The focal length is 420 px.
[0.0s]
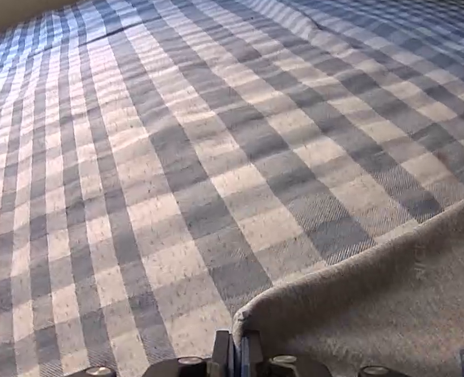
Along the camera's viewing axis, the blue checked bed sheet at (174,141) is 34.2 centimeters out.
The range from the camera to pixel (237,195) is 28.1 centimeters.
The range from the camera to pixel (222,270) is 23.4 centimeters.
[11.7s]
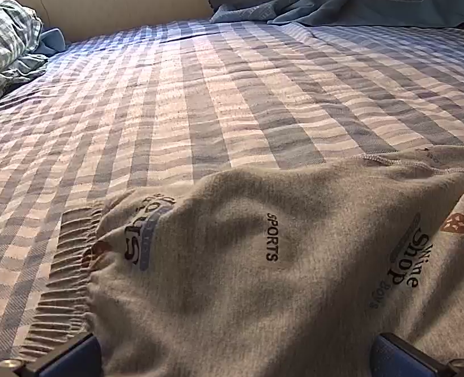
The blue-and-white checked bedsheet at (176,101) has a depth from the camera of 45.7 centimeters.
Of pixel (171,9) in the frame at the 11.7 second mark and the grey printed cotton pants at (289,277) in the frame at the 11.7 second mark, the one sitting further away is pixel (171,9) in the frame at the 11.7 second mark.
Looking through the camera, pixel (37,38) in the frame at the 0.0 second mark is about 69.0 centimeters away.
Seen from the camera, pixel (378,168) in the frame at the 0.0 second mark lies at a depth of 28.5 centimeters.
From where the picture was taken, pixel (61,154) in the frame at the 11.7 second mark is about 37.4 centimeters away.
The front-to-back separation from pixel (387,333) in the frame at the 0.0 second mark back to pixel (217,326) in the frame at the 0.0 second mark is 4.1 centimeters.
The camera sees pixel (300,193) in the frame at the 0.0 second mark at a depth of 27.4 centimeters.
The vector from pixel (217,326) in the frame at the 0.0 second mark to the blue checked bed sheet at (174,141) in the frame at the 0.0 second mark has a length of 17.8 centimeters.
